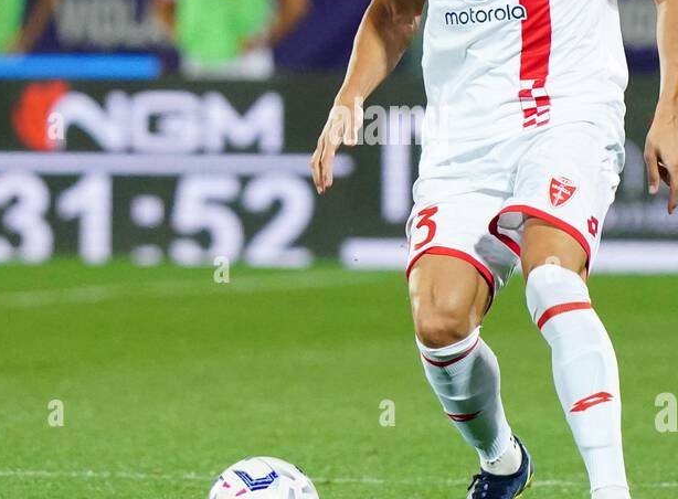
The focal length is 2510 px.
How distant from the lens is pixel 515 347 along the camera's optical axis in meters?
11.0

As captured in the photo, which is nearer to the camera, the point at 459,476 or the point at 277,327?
the point at 459,476

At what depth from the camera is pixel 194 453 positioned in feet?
26.6

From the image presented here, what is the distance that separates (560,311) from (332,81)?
321 inches

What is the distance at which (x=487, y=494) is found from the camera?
6.22 metres

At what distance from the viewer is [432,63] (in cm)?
636

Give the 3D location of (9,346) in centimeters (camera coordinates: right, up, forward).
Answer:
(-143, -42, 1094)

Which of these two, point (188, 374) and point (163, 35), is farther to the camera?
point (163, 35)

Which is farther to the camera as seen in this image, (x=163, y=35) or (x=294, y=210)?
(x=163, y=35)

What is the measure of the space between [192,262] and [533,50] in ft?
26.8

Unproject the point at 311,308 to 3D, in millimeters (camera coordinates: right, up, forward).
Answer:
(-133, -292, 12393)

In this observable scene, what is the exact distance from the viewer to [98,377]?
10.1 meters

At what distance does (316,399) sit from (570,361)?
357 cm

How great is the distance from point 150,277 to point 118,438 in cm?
520

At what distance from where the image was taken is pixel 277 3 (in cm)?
1572

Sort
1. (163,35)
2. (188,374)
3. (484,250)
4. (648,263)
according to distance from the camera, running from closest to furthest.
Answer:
(484,250)
(188,374)
(648,263)
(163,35)

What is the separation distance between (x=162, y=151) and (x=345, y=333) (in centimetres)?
301

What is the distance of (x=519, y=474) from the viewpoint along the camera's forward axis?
249 inches

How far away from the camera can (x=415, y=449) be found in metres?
8.30

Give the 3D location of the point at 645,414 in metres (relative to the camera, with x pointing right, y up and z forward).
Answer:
(1.11, -0.60, 9.12)

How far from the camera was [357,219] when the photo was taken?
14158mm

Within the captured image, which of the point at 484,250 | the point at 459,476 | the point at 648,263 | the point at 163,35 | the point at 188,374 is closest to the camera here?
the point at 484,250

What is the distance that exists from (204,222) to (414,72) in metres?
1.89
